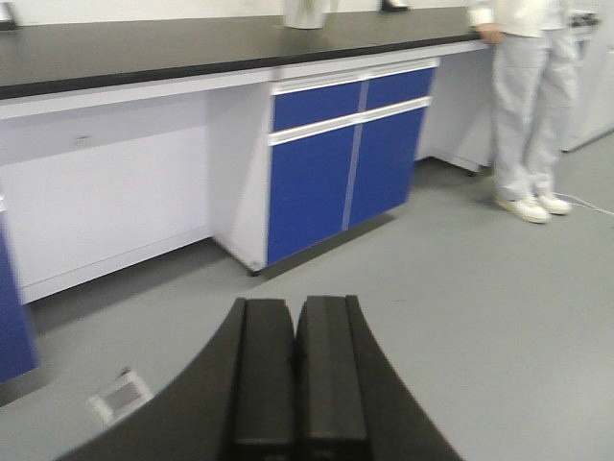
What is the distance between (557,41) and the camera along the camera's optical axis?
190.3 cm

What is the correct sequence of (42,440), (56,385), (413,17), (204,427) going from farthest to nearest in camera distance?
(413,17) → (56,385) → (42,440) → (204,427)

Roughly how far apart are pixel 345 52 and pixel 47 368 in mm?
1204

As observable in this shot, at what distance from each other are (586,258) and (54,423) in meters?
1.89

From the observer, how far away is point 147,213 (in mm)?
1611

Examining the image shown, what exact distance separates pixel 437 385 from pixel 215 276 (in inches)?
31.59

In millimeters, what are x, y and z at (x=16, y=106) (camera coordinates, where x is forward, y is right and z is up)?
(900, -527, 198)

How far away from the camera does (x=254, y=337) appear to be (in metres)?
0.11

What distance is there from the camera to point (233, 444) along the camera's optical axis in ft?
0.26

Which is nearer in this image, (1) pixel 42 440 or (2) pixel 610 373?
(1) pixel 42 440

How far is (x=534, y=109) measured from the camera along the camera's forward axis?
208.6cm

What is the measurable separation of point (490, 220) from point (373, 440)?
86.79 inches

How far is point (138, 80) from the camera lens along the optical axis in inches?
40.01

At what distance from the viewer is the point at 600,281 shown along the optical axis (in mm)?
1730

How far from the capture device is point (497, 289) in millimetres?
1653

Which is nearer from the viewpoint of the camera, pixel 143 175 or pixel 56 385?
pixel 56 385

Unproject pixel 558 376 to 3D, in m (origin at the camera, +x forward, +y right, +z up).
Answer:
(1.307, 0.721, -0.455)

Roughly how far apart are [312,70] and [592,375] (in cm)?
115.2

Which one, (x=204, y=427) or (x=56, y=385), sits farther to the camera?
(x=56, y=385)

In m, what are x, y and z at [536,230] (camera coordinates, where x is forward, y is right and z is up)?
(2.047, 1.035, -0.086)

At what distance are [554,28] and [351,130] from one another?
3.200 ft

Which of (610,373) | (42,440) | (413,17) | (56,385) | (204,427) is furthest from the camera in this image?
(413,17)

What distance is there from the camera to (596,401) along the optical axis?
1.23 meters
